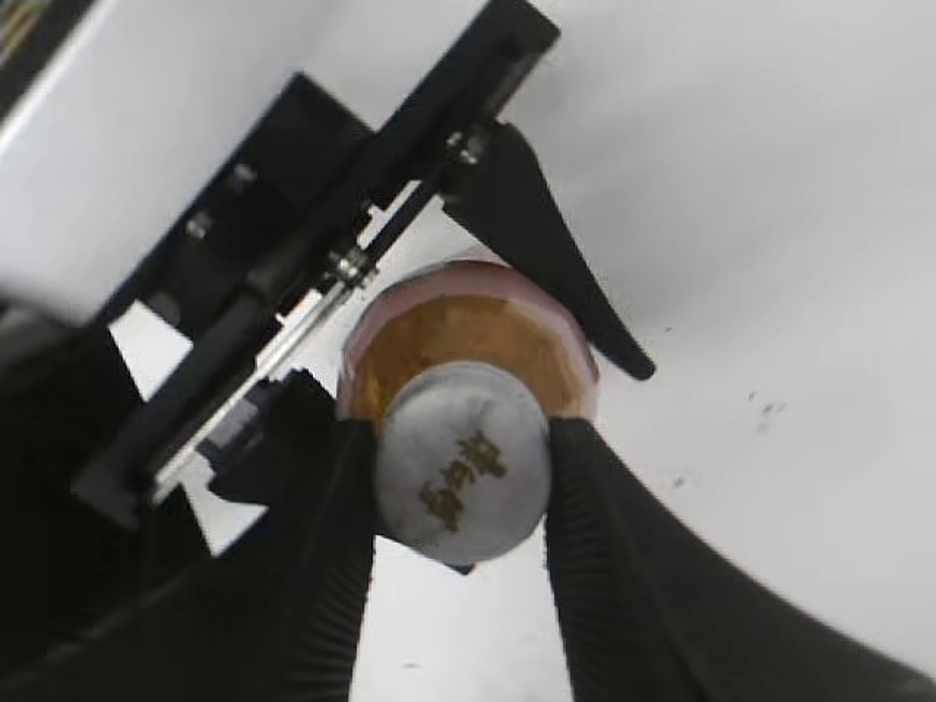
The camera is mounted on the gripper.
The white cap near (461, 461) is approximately 1 in in width.
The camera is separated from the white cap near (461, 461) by 4 in.
